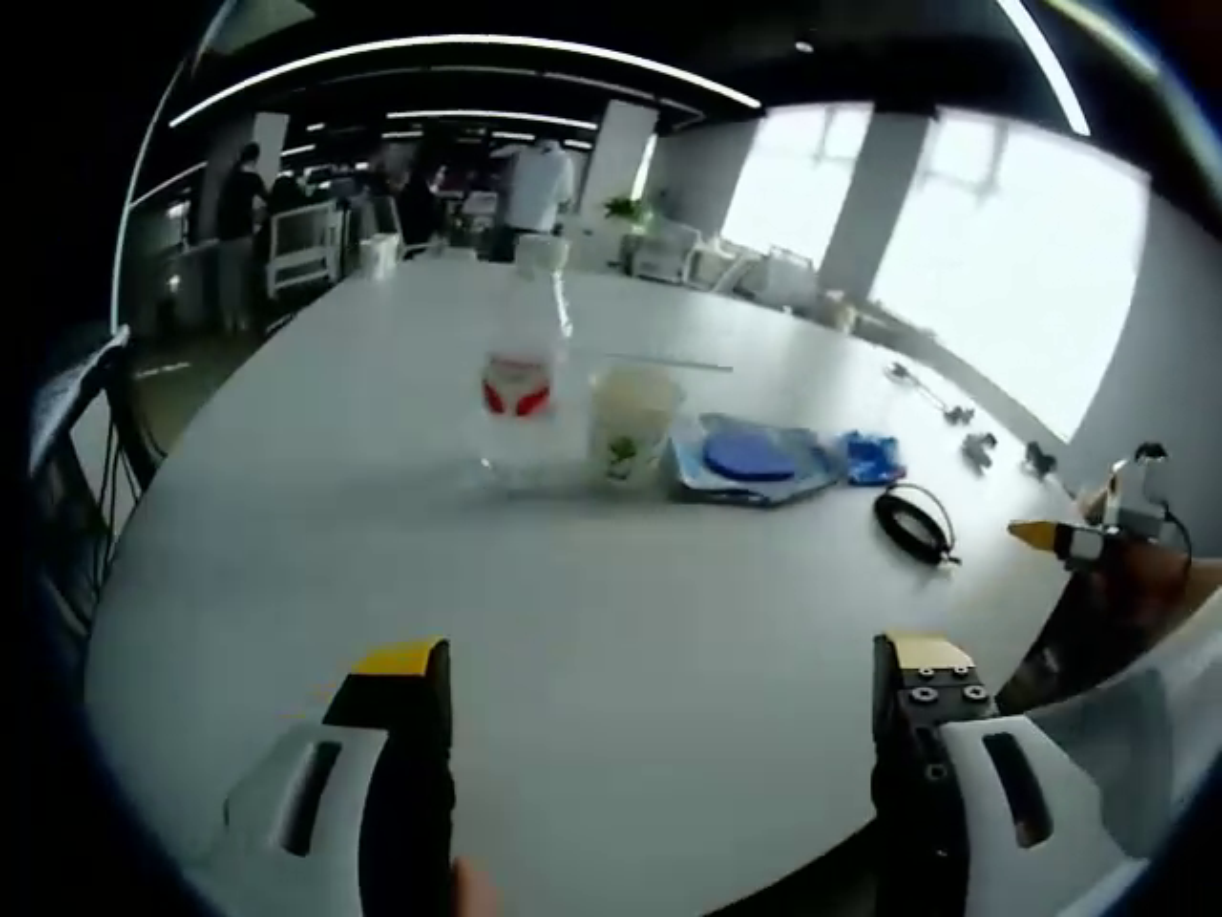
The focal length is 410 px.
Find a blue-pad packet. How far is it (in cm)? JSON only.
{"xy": [732, 459], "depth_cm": 38.1}
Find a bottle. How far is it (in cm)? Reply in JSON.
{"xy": [531, 329], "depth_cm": 22.3}
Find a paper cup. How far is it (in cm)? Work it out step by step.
Pixel: (638, 400)
Opposite edges: (630, 486), (639, 366)
Span in the image = sqrt((639 - 630)^2 + (486 - 366)^2) = 120 px
Actual span ≈ 9.6 cm
Depth = focal length * actual span / span in the image = 410 * 9.6 / 120 = 32.8 cm
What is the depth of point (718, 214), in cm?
405.4
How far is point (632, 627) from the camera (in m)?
0.226
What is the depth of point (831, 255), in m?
2.694
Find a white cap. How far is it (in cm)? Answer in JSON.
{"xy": [541, 253], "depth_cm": 20.4}
